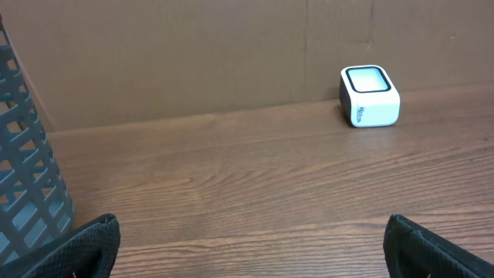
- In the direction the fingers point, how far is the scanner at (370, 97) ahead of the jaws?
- 0.377 m
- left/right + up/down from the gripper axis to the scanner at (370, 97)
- 0.226 m right and 0.060 m down
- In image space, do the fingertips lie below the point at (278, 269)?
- no
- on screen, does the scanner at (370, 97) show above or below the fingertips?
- above
